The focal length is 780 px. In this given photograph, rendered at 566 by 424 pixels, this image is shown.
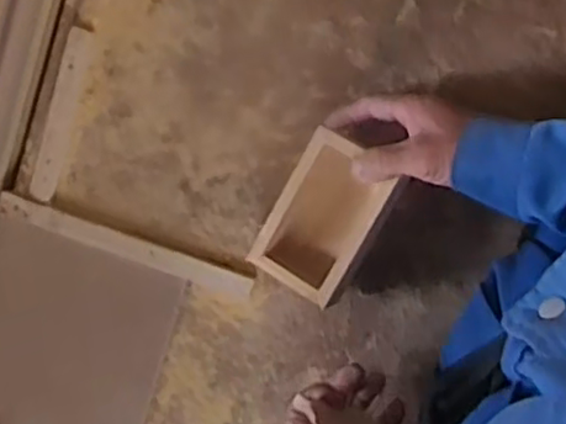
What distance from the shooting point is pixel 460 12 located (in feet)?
2.125

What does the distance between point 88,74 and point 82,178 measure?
0.301 feet

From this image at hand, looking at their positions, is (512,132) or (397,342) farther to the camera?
(397,342)

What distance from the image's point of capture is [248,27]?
0.671 meters

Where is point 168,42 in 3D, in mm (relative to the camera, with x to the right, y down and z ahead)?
(-100, -148, 682)

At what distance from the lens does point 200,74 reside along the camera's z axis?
2.231ft

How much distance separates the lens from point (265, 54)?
0.671 m

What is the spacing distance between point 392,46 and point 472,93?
78 millimetres

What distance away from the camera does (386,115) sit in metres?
0.618

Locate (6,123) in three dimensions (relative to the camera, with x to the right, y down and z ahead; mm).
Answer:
(-242, -77, 685)

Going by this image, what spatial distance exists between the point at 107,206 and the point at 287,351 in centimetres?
20.5

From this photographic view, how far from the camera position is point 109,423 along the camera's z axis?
718 mm

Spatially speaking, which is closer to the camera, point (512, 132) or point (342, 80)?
point (512, 132)

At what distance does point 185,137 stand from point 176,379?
0.217m

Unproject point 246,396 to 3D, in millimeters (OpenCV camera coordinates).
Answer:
(-33, 164, 696)

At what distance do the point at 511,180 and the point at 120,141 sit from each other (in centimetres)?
34.1

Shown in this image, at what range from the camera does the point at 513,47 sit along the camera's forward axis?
2.104 feet

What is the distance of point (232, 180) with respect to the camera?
0.686m

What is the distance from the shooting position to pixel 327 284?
61.8 cm

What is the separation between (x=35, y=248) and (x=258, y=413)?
0.812ft
